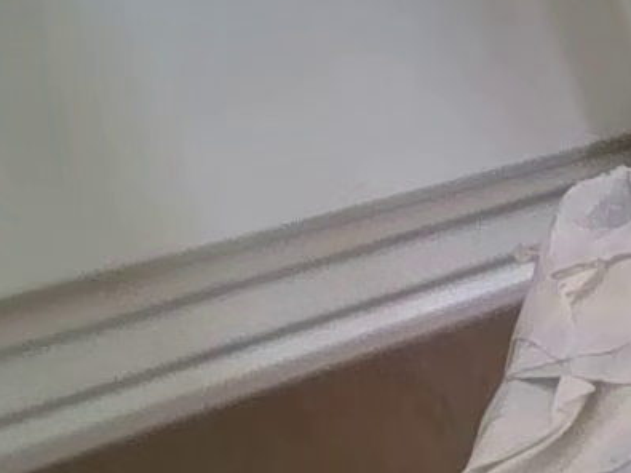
What depth does the camera see the spot at [5, 2] at (centimetres)? Round it. ~80 cm
the depth at the spot at [205, 160] (centimetres)? Round it. ~81 cm
i need the depth for the spot at [230, 91]
Measure in centimetres. Round it. ~84 cm
How far is the spot at [275, 345] from the spot at [230, 91] (centimetres)? Round it. ~20 cm
From the viewpoint of this shot, is the spot at [96, 210] under 50 cm away? Reply YES or NO. NO
I'd like the distance from the camera to the spot at [106, 152]. Measure in centimetres. Round it. ~79 cm
Could you estimate how far the spot at [275, 345] is from the camera (centimetres)? Round it. ~79 cm
